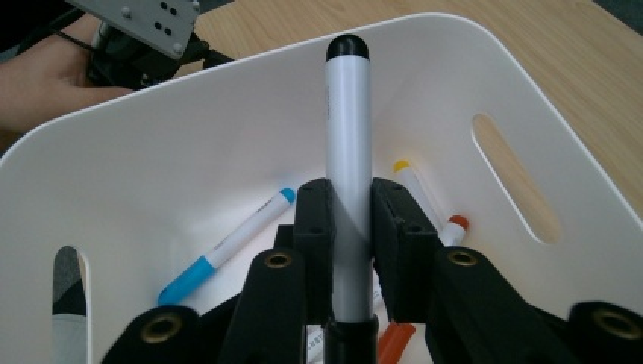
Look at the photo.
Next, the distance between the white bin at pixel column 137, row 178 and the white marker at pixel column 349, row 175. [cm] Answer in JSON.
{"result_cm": 17.9}
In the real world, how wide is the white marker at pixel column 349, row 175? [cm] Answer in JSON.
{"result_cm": 1.3}
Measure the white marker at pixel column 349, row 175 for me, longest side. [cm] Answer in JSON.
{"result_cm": 8.8}
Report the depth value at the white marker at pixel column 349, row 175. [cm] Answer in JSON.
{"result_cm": 9.9}
